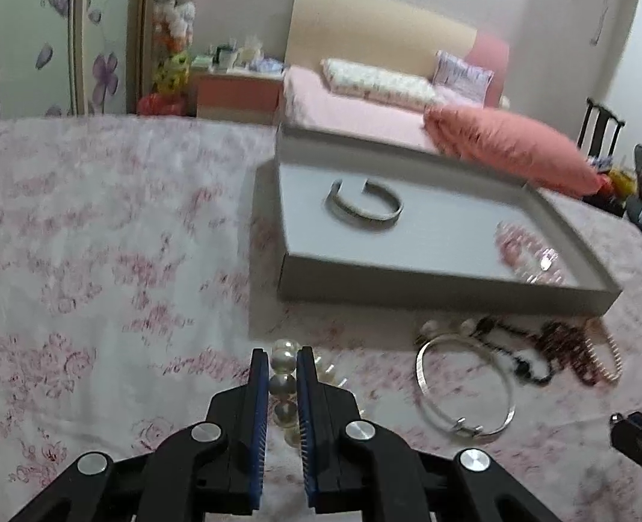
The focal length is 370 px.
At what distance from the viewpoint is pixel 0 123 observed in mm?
342

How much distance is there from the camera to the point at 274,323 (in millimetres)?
206

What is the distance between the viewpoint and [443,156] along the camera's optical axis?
396 millimetres

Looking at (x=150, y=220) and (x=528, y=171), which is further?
(x=528, y=171)

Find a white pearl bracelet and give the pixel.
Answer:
[281,387]

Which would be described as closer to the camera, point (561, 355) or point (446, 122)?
point (561, 355)

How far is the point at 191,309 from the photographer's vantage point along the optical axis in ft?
0.652

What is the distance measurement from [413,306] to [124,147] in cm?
31.2

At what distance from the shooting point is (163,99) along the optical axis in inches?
69.55

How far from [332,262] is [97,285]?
140mm

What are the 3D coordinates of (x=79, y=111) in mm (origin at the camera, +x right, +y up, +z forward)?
(-990, 639, 1218)

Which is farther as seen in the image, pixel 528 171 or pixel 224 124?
pixel 528 171

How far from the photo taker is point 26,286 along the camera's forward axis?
0.175m

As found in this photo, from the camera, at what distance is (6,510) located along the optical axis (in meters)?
0.084

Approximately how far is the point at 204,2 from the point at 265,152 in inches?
78.38

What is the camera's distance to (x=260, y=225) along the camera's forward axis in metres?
0.273

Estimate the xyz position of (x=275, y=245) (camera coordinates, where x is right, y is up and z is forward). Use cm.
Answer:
(-3.2, 1.1, 25.9)

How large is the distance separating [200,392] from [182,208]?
0.158 m
